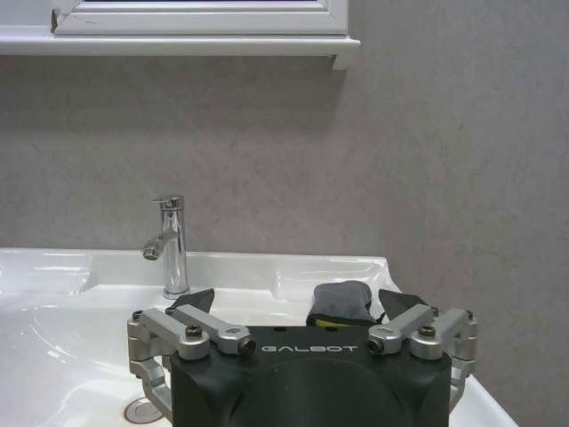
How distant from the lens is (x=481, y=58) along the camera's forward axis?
644 mm

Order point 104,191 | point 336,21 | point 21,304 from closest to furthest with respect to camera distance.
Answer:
point 336,21 < point 21,304 < point 104,191

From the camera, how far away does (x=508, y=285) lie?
2.294 ft

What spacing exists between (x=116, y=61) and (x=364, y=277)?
2.093 ft

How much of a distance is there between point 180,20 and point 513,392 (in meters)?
0.972

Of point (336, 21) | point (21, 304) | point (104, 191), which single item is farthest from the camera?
point (104, 191)

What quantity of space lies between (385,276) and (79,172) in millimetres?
644

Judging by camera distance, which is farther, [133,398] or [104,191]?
[104,191]

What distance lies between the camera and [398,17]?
64.1cm

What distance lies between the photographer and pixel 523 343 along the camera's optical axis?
0.714 m

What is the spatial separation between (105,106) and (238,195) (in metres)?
0.319

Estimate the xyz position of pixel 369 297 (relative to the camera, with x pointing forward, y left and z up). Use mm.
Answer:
(562, -146, -133)

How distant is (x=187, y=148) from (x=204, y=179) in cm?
7.0

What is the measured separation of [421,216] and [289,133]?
311 millimetres

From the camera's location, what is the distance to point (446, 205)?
2.245ft

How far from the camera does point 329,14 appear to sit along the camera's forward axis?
1.776 feet

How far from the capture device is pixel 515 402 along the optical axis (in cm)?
73.3

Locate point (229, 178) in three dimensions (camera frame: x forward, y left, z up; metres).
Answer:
(0.693, 0.099, 0.076)

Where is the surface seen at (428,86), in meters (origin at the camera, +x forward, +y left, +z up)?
(0.655, -0.285, 0.247)

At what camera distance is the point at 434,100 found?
658 mm

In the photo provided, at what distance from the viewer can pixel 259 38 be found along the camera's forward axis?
1.811 ft

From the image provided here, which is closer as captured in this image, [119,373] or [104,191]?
[119,373]

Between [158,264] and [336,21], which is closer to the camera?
[336,21]
